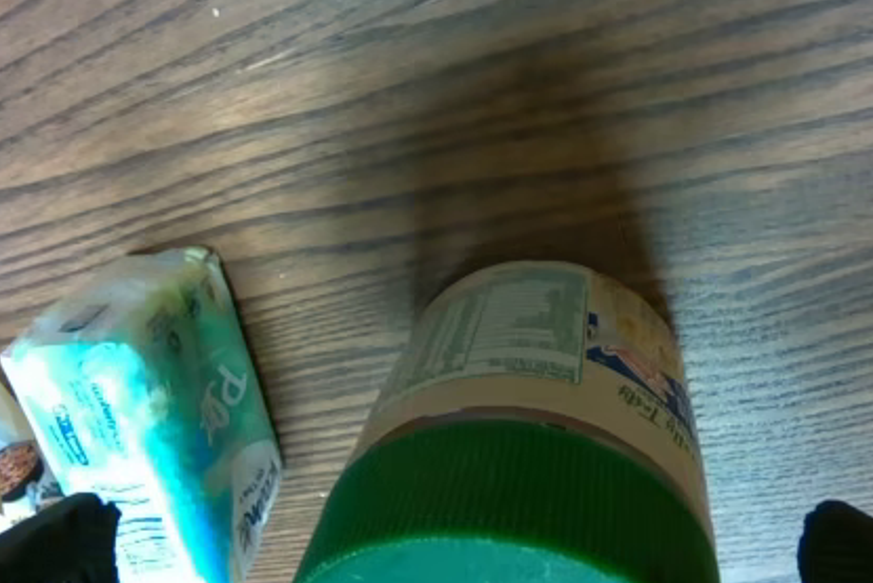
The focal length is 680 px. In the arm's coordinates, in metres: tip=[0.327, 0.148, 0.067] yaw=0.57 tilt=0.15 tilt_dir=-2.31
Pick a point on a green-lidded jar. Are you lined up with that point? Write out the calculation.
Green-lidded jar: pixel (512, 548)
Going straight down, the gripper lands at: (473, 532)
Offset right in the image ≈ 0.006 m
Offset up in the image ≈ 0.011 m (as if seen from straight overhead; perspective puts the point's pixel below the landing spot)
Image right, in the arm's axes = (cos(yaw), sin(yaw)) = (cos(0.57), sin(0.57)) = (0.842, 0.540)
Image up, in the arm's axes = (-sin(yaw), cos(yaw)) = (-0.540, 0.842)
Move = offset right × image right + offset up × image up = 0.006 × (0.842, 0.540) + 0.011 × (-0.540, 0.842) = (-0.001, 0.013) m
Target = tip + move = (0.327, 0.148) + (-0.001, 0.013) = (0.326, 0.161) m
Length of the move = √((-0.001)² + 0.013²) = 0.013 m
Lined up (within 0.02 m)? 0.013 < 0.02, so yes
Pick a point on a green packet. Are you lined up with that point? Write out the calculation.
Green packet: pixel (129, 363)
Going straight down, the gripper lands at: (473, 532)
Offset right in the image ≈ -0.071 m
Offset up in the image ≈ 0.002 m
Image right, in the arm's axes = (cos(yaw), sin(yaw)) = (cos(0.57), sin(0.57)) = (0.842, 0.540)
Image up, in the arm's axes = (-sin(yaw), cos(yaw)) = (-0.540, 0.842)
Move = offset right × image right + offset up × image up = -0.071 × (0.842, 0.540) + 0.002 × (-0.540, 0.842) = (-0.061, -0.037) m
Target = tip + move = (0.327, 0.148) + (-0.061, -0.037) = (0.266, 0.111) m
Length of the move = √((-0.061)² + (-0.037)²) = 0.071 m
Lined up (within 0.02 m)? 0.071 ≥ 0.02, so no
